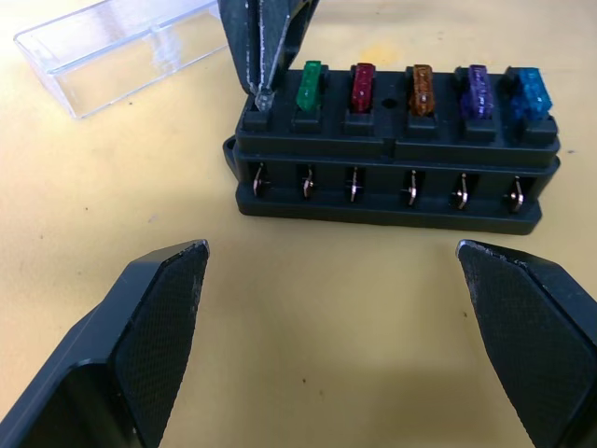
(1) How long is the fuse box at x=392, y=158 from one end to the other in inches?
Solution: 3.6 in
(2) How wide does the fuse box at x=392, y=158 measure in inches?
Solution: 1.9 in
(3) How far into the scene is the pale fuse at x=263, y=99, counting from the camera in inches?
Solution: 4.4 in
